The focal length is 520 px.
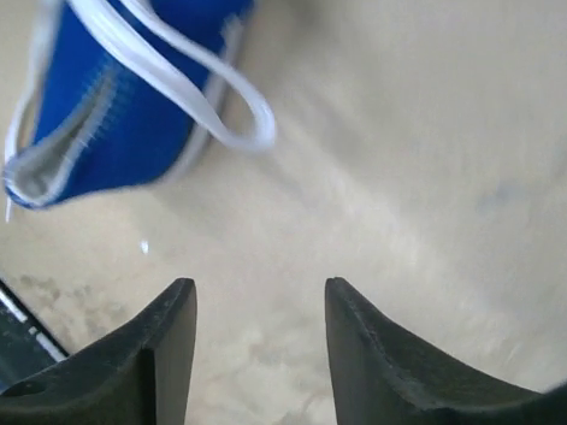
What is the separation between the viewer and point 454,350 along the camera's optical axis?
218 millimetres

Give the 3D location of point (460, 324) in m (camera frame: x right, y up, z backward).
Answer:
(0.072, -0.046, -0.214)

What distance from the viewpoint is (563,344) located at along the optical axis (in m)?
0.20

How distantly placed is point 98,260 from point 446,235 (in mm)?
176

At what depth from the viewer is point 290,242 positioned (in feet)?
0.76

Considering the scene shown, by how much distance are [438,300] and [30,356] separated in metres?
0.24

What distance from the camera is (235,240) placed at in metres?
0.24

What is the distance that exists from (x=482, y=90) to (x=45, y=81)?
16.3 centimetres

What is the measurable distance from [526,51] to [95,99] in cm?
14.8

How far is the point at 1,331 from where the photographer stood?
0.31m

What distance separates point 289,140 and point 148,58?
0.08 metres

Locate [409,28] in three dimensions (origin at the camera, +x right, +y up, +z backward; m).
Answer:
(0.045, 0.065, -0.189)

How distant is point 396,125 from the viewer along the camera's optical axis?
0.658ft

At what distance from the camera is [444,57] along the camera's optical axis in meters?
0.19

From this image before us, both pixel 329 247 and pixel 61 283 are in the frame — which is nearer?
pixel 329 247

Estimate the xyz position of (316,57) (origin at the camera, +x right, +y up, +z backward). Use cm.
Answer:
(1.2, 5.9, -20.3)

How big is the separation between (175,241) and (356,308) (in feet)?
0.51

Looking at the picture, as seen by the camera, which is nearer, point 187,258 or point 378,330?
point 378,330

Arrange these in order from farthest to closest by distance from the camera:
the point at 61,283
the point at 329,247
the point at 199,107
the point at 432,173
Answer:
the point at 61,283, the point at 329,247, the point at 432,173, the point at 199,107

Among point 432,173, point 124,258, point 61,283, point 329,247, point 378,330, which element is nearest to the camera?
point 378,330

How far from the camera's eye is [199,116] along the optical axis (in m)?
0.16

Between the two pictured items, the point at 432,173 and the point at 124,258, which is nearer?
the point at 432,173

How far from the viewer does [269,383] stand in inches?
10.12
